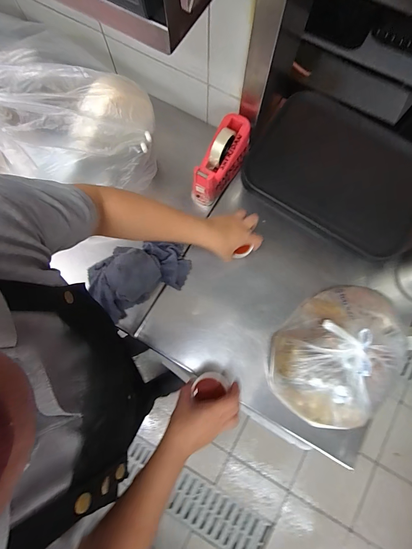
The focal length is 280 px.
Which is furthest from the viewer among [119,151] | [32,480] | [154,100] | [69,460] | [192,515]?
[192,515]

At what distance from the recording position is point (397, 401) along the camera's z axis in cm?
142.5

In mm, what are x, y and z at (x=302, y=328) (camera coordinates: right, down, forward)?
(204, 114, 594)

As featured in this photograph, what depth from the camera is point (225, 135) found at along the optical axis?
654 mm

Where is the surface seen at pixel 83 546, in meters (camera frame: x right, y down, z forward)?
(-0.170, 0.376, 0.390)

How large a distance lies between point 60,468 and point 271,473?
4.591ft

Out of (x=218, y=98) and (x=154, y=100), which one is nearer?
(x=218, y=98)

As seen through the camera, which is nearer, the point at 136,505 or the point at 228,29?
the point at 136,505

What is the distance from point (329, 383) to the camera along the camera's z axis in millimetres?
533

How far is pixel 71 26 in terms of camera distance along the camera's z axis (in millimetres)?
747

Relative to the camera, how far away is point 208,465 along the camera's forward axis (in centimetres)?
134.4

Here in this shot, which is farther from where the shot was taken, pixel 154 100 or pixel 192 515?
pixel 192 515

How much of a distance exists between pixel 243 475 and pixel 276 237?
1.224 metres

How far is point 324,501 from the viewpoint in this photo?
1296 millimetres

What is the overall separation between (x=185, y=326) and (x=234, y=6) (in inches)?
24.60

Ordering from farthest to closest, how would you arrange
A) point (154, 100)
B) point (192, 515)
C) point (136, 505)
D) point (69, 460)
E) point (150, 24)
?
1. point (192, 515)
2. point (154, 100)
3. point (136, 505)
4. point (150, 24)
5. point (69, 460)

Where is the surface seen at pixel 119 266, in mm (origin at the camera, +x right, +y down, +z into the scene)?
(-198, -19, 647)

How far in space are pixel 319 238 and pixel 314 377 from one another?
343 mm

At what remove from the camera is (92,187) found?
18.15 inches

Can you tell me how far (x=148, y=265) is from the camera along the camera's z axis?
0.654 meters

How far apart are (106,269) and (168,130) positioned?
17.89 inches

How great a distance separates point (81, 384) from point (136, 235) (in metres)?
0.288

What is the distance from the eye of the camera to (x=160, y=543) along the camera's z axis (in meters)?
1.292
